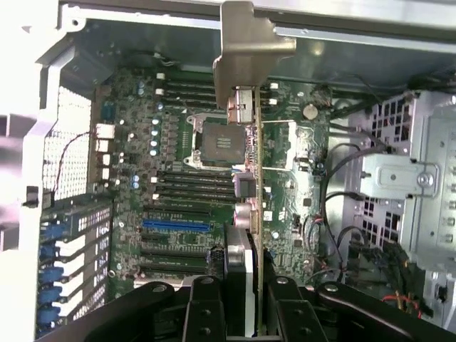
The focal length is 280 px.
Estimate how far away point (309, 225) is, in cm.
38.6
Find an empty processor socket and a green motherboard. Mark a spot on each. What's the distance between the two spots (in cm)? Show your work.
Empty processor socket: pixel (217, 139), depth: about 37.7 cm
Green motherboard: pixel (179, 177), depth: about 37.8 cm
Offset across the image: about 7.3 cm
Depth offset = 37.8 - 37.7 = 0.1 cm
Distance = sqrt(offset across the image^2 + depth offset^2) = sqrt(7.3^2 + 0.1^2) = 7.3 cm
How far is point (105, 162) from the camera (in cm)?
36.3
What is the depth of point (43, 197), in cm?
23.2
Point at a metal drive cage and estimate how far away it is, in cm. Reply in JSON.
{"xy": [406, 185], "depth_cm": 30.5}
